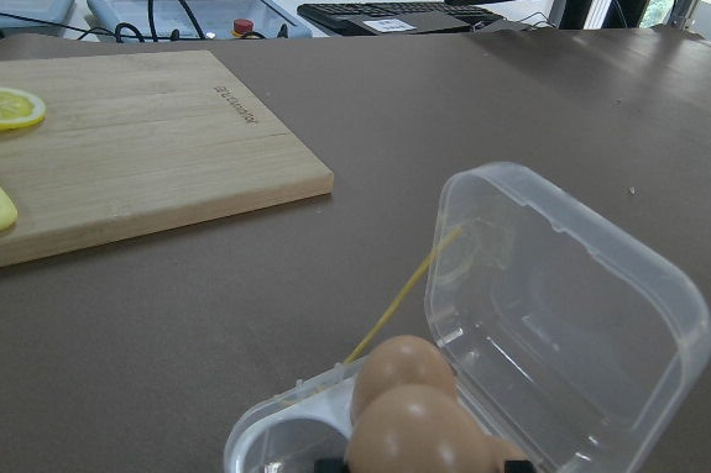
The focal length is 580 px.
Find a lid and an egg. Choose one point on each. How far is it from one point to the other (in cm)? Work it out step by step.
Lid: pixel (574, 336), depth ≈ 27.6 cm
Egg: pixel (406, 358), depth ≈ 20.7 cm
Difference across the image ≈ 8.4 cm
Depth difference = 27.6 − 20.7 = 6.9 cm
Total distance = √(difference across the image² + depth difference²) = √(8.4² + 6.9²) = 10.9 cm
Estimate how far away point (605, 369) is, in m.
0.273
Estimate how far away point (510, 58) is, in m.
0.775
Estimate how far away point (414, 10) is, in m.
1.123
